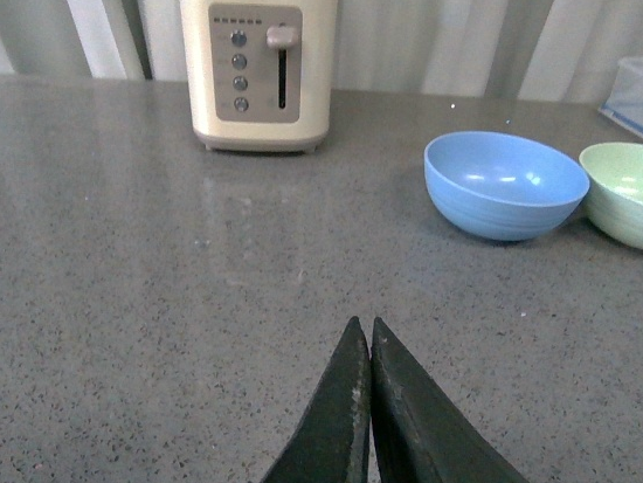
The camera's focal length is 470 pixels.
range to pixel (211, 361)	0.28 m
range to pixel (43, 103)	0.64 m
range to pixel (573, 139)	0.61 m
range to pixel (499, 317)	0.32 m
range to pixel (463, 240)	0.40 m
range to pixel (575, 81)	0.73 m
